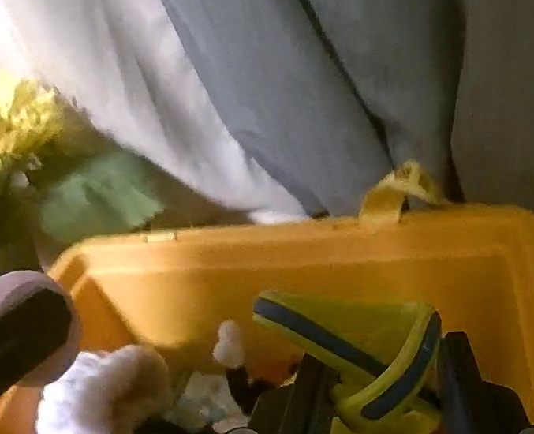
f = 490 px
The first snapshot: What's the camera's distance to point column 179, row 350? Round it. 33 centimetres, roughly.
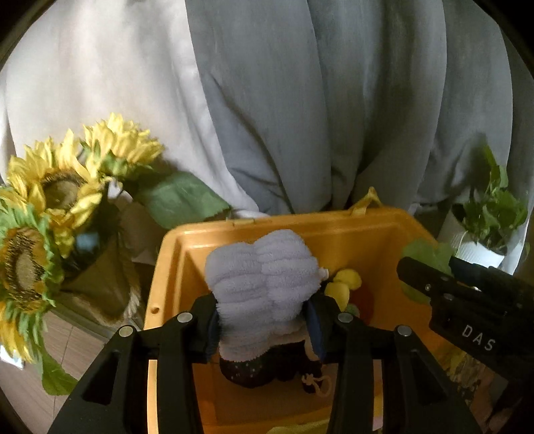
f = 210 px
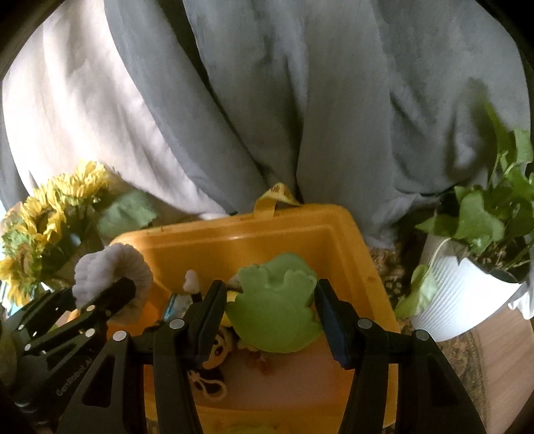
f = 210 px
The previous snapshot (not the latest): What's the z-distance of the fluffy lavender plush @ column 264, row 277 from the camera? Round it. It's roughly 10 centimetres from the lens.
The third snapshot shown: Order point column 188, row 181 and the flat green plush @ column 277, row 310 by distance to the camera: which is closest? The flat green plush @ column 277, row 310 is closest.
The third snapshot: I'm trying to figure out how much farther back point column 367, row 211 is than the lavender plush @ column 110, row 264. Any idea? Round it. Close to 13 centimetres.
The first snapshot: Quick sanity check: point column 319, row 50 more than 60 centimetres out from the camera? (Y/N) N
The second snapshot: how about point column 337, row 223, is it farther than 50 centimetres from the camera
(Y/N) N
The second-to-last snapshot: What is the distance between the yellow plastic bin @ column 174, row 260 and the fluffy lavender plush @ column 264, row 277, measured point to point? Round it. Just about 10 centimetres.
